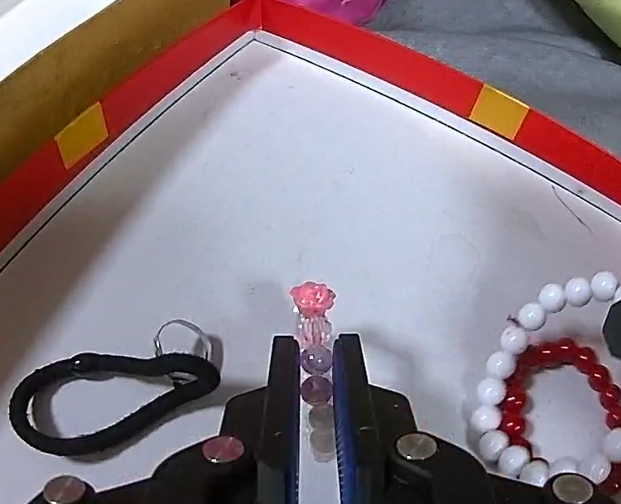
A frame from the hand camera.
A string stretched from point column 126, row 134 to point column 467, row 16 would measure 27.1 centimeters.
In this image, the depth of point column 209, row 79 is roughly 23.0 centimeters.
In this image, the depth of point column 33, row 235 is roughly 17.3 centimeters.
In this image, the depth of point column 467, row 16 is roughly 33.9 centimeters.
Seen from the camera, point column 281, row 446 lies at a depth of 8.4 centimeters.
The depth of point column 233, row 12 exceeds that of point column 538, row 348 by 6.0 centimeters.
Measured from the camera, point column 126, row 134 is 20.1 centimeters away.
